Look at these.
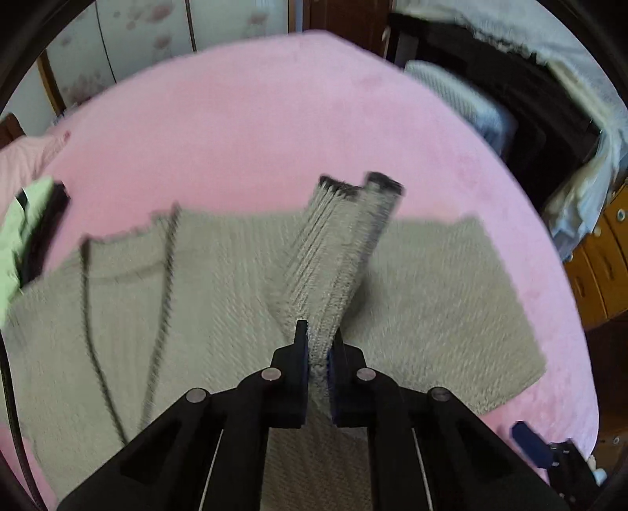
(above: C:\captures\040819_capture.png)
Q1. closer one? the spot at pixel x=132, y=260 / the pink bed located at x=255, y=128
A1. The spot at pixel x=132, y=260

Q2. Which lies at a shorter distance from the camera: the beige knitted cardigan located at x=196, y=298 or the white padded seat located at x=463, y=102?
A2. The beige knitted cardigan

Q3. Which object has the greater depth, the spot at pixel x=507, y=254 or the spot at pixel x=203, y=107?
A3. The spot at pixel x=203, y=107

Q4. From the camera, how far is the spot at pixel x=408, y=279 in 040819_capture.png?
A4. 0.165 meters

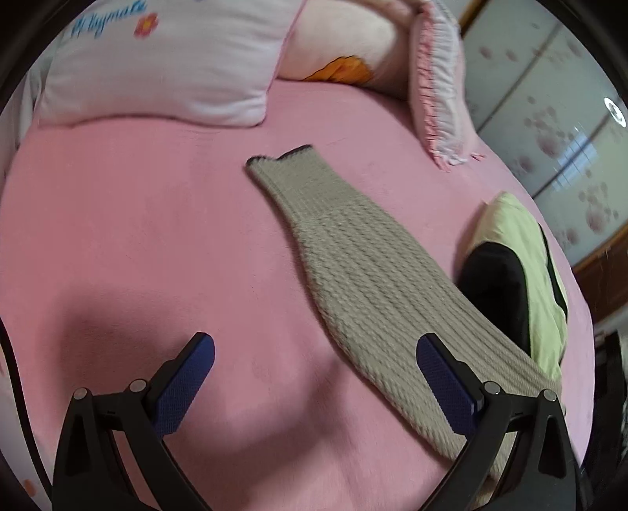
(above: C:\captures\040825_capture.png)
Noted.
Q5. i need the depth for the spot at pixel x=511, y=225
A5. 0.246 meters

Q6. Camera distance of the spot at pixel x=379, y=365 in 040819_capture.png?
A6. 0.140 meters

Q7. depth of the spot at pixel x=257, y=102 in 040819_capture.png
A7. 0.331 meters

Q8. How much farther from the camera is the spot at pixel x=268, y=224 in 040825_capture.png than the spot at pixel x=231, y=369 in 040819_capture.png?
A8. 0.025 meters

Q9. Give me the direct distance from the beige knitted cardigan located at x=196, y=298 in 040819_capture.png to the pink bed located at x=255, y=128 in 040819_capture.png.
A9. 0.241 meters

